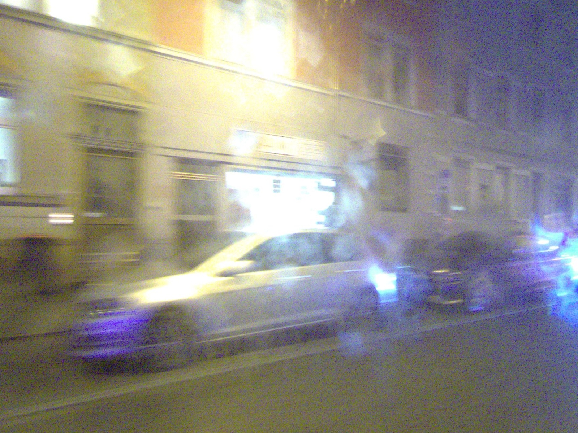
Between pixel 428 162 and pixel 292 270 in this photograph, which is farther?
pixel 428 162

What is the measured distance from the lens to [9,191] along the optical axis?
7.07 m

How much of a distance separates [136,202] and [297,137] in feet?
14.2

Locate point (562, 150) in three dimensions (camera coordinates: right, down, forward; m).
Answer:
(13.15, -3.06, 16.25)

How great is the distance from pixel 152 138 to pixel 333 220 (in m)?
5.26

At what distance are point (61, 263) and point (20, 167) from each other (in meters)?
1.90

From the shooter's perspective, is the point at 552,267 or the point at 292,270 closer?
the point at 292,270

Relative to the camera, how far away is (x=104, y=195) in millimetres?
7937

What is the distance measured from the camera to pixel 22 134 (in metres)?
7.13

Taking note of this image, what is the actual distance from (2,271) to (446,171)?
447 inches

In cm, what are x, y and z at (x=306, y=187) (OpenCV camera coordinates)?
(52, -78, 998)

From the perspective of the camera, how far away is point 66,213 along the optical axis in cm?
748

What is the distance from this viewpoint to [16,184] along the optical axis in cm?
710

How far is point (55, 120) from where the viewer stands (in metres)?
7.37

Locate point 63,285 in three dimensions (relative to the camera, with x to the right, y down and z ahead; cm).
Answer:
(-435, 128, 722)

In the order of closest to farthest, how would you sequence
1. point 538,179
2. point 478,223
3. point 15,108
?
point 15,108, point 478,223, point 538,179

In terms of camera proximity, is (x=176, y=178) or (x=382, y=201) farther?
(x=382, y=201)

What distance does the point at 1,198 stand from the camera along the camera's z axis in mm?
6965

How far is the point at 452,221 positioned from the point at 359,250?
29.9 feet

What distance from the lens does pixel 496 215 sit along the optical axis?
1393 cm

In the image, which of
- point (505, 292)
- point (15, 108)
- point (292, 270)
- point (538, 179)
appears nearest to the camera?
point (292, 270)

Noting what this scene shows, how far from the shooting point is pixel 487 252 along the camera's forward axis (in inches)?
250

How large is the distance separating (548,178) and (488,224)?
505 cm
